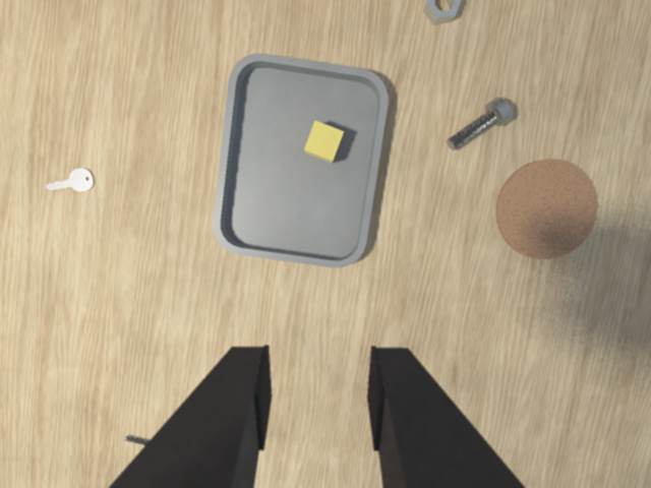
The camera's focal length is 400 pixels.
Operator: How far back from the lens is the key located at column 75, row 181 in inches? Roughly is fine.
Robot: roughly 14in
Operator: depth from camera for the bolt located at column 491, row 116
(Unit: inches) Roughly is fine.
Robot: roughly 13in
Operator: depth of the nut located at column 439, row 14
(Unit: inches) Roughly is fine.
Robot: roughly 13in
Operator: Depth reading at the coaster located at column 546, row 208 in inches? Roughly is fine.
Robot: roughly 14in
Operator: how far between the tray located at column 288, row 181 and the bolt located at column 491, row 116
(Unit: inches) Roughly is fine.
Robot: roughly 7in
Operator: Could you work out the distance between pixel column 151, row 473 and the key located at column 75, row 181 in inches? Roughly is fine.
Robot: roughly 14in
Operator: how far away is the tray located at column 288, row 181 from the camera in this shot
(Unit: inches) Roughly is fine.
Robot: roughly 14in
